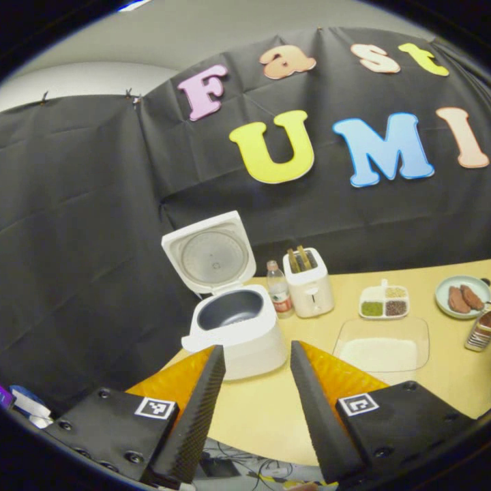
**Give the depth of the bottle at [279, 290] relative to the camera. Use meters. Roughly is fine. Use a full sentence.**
The z-distance from the camera to the bottle at [279, 290] is 0.74 meters.

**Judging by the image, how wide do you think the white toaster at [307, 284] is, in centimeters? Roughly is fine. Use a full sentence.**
The real-world width of the white toaster at [307, 284] is close to 13 centimeters.

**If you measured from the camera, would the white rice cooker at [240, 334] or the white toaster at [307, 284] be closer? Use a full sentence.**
For the white rice cooker at [240, 334] versus the white toaster at [307, 284], closer to the camera is the white rice cooker.

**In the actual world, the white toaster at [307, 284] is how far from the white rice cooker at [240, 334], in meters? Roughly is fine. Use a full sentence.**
As the crow flies, the white toaster at [307, 284] to the white rice cooker at [240, 334] is 0.30 meters.

